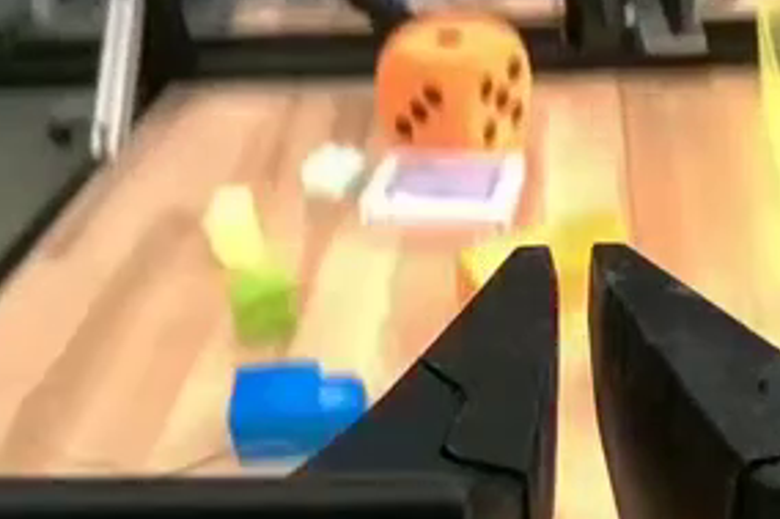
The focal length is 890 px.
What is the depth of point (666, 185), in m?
0.581
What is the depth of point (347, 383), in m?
0.404
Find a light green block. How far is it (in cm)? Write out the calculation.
Location: (265, 289)
Opposite edges: (259, 267), (267, 341)
Size in the image = sqrt((267 - 259)^2 + (341 - 267)^2) = 74 px
True size: about 4.0 cm
Distance = focal length * true size / size in the image = 890 * 4.0 / 74 = 48.1 cm
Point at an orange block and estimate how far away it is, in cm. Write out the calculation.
Location: (454, 64)
Opposite edges: (377, 82), (531, 82)
Size in the image = 531 - 377 = 154 px
True size: about 10.7 cm
Distance = focal length * true size / size in the image = 890 * 10.7 / 154 = 61.8 cm
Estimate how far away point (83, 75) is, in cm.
76.9
